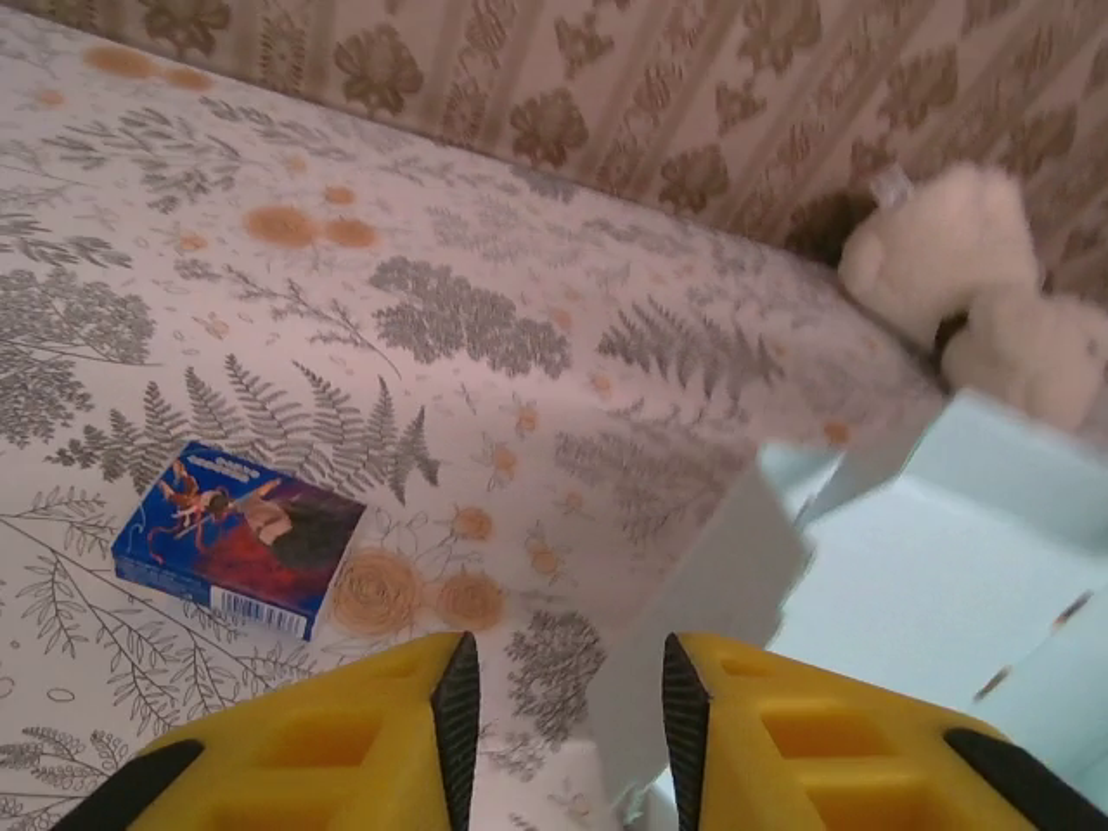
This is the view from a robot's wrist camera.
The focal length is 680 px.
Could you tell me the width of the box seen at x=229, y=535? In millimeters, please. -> 72 mm
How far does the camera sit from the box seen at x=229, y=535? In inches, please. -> 9.6 in
